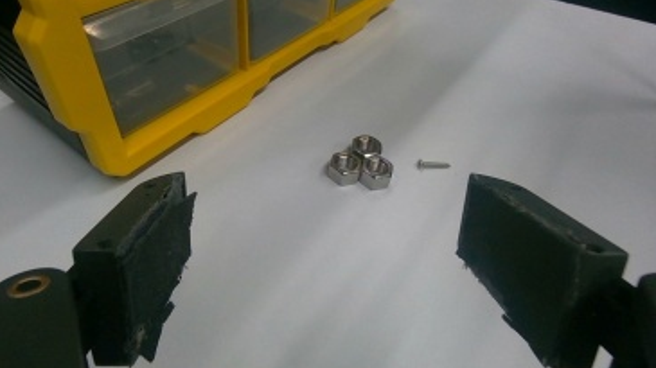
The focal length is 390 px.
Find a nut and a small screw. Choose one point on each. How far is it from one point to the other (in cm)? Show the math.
Nut: at (345, 164), depth ≈ 26.3 cm
Small screw: at (425, 166), depth ≈ 28.3 cm
Offset across the image ≈ 6.0 cm
Depth offset = 28.3 − 26.3 = 2.0 cm
Distance = √(offset across the image² + depth offset²) = √(6.0² + 2.0²) = 6.3 cm
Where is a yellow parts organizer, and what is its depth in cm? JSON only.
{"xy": [157, 38], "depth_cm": 23.5}
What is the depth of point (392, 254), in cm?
23.1
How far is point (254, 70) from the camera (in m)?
0.315
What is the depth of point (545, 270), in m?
0.061
